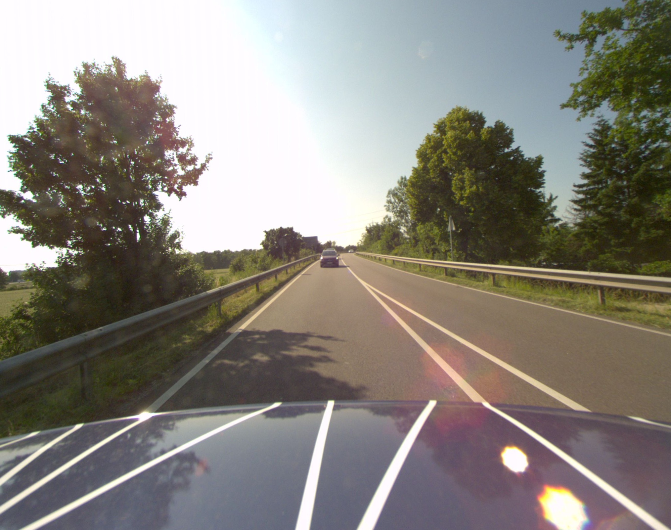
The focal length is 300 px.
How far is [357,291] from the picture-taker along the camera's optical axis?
11738 mm

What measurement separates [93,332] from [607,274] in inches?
1107

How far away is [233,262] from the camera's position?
3246 cm

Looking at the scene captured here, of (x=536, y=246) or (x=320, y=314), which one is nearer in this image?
(x=320, y=314)

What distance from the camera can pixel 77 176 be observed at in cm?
695

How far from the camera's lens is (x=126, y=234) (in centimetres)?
846

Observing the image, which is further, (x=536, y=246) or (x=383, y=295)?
(x=536, y=246)

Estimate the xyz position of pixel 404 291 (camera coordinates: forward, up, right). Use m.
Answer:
(11.50, -0.98, 2.63)

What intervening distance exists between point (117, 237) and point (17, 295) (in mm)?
65514

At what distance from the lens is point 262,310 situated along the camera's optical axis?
8710 mm

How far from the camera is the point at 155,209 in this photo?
8.45m

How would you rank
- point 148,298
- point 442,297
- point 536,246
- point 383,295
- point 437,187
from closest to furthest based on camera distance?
point 148,298 < point 442,297 < point 383,295 < point 536,246 < point 437,187

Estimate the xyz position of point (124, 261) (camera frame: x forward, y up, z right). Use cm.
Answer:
(798, 9, -560)

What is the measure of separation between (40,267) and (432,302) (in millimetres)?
10130

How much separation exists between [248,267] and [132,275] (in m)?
19.5

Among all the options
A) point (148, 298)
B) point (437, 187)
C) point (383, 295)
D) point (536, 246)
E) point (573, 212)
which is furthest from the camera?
point (573, 212)

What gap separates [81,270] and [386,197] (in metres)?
30.8

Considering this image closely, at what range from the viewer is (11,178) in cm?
681

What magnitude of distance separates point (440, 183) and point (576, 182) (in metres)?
25.1

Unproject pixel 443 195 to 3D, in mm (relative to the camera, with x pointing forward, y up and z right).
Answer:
(17564, 4087, 6394)

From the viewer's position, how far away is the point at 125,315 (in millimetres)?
7791

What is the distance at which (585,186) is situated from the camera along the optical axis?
31.9 m

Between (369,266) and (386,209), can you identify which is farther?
(386,209)
